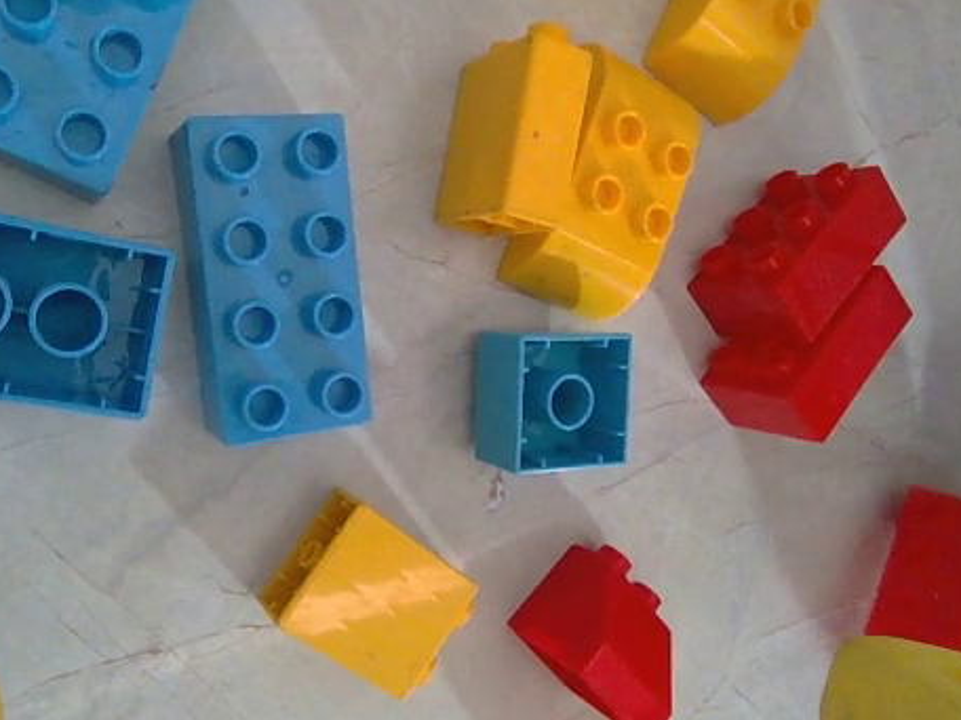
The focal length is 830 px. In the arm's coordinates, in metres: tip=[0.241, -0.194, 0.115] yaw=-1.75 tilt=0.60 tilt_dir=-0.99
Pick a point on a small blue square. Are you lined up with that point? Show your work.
Small blue square: at (551, 401)
Going straight down, the gripper lands at: (208, 509)
Gap right in the image ≈ 0.072 m
Gap up in the image ≈ 0.021 m
Image right, in the arm's axes = (cos(yaw), sin(yaw)) = (cos(-1.75), sin(-1.75)) = (-0.178, -0.984)
Image up, in the arm's axes = (-sin(yaw), cos(yaw)) = (0.984, -0.178)
Move = gap right × image right + gap up × image up = 0.072 × (-0.178, -0.984) + 0.021 × (0.984, -0.178) = (0.008, -0.075) m
New position = tip + move = (0.241, -0.194) + (0.008, -0.075) = (0.249, -0.269) m
Distance to move = √(0.008² + (-0.075)²) = 0.075 m
Lined up (within 0.02 m)? 0.075 ≥ 0.02, so no
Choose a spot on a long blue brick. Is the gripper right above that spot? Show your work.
Long blue brick: at (272, 270)
Going straight down, the gripper lands at: (208, 509)
Gap right in the image ≈ 0.008 m
Gap up in the image ≈ 0.050 m
Image right, in the arm's axes = (cos(yaw), sin(yaw)) = (cos(-1.75), sin(-1.75)) = (-0.178, -0.984)
Image up, in the arm's axes = (-sin(yaw), cos(yaw)) = (0.984, -0.178)
Move = gap right × image right + gap up × image up = 0.008 × (-0.178, -0.984) + 0.050 × (0.984, -0.178) = (0.048, -0.017) m
New position = tip + move = (0.241, -0.194) + (0.048, -0.017) = (0.289, -0.211) m
Distance to move = √(0.048² + (-0.017)²) = 0.051 m
Lined up (within 0.02 m)? 0.051 ≥ 0.02, so no
